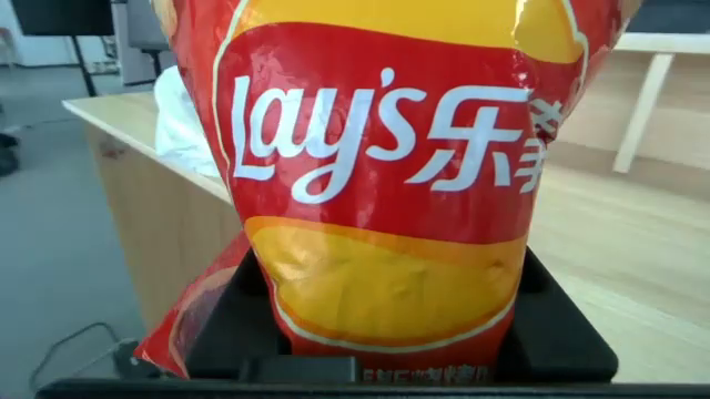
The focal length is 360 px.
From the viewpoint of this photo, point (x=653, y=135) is 52 centimeters away.
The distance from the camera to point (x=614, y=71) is 55 centimeters.
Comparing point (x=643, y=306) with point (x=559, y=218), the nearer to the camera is point (x=643, y=306).
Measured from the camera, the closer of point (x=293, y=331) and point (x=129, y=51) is point (x=293, y=331).
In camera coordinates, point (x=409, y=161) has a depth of 6 centimeters.
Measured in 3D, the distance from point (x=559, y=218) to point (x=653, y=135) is 27 centimeters.
